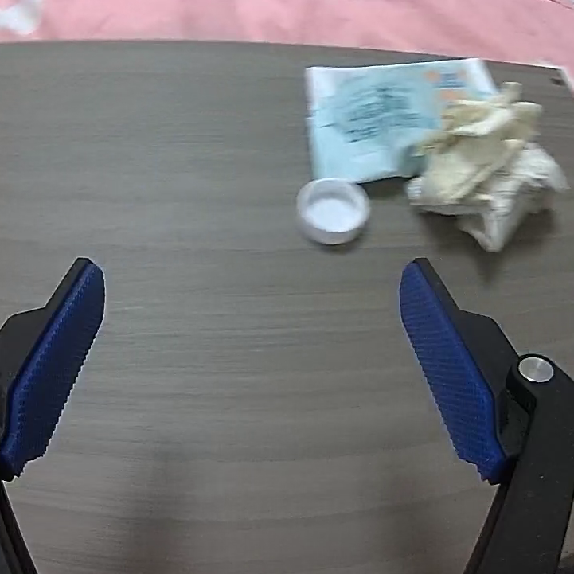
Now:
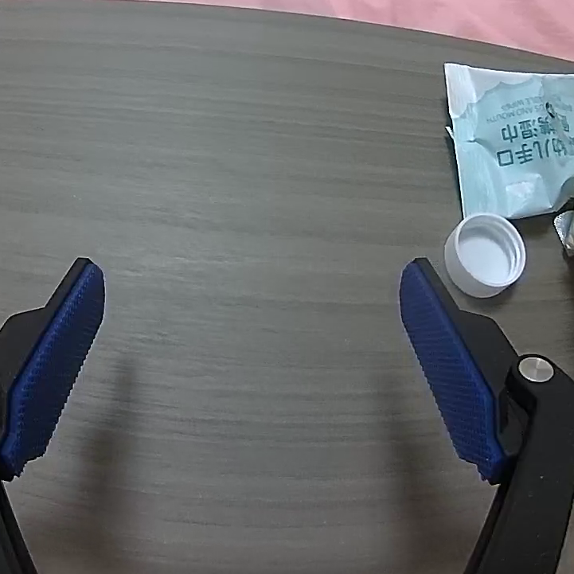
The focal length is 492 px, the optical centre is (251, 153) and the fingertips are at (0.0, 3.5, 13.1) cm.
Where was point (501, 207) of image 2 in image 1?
[348, 174]
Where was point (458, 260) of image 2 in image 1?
[306, 216]
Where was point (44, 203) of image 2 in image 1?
[22, 217]
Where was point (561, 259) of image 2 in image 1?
[414, 214]
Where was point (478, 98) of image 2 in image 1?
[334, 91]
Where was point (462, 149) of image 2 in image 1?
[319, 133]
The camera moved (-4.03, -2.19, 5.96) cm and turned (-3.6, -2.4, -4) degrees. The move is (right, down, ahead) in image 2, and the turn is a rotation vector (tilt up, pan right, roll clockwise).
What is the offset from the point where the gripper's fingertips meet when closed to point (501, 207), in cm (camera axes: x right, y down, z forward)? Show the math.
Same point in image 1: (348, 174)
Lens distortion: too large to triangulate
Depth by eye: about 17.2 cm
Right of the camera: about 9.7 cm
Down from the camera: about 2.1 cm
Offset = (right, down, depth) - fingertips = (9.7, 2.1, 17.2) - (0.0, 3.5, 13.1) = (9.7, -1.4, 4.1) cm
Between the fingers? no
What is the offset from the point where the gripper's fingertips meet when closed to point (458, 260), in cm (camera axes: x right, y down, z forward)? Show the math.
Same point in image 1: (306, 216)
Lens distortion: too large to triangulate
Depth by eye: about 15.5 cm
Right of the camera: about 7.1 cm
Down from the camera: about 3.7 cm
Offset = (right, down, depth) - fingertips = (7.1, 3.7, 15.5) - (0.0, 3.5, 13.1) = (7.1, 0.2, 2.4) cm
Between the fingers? no
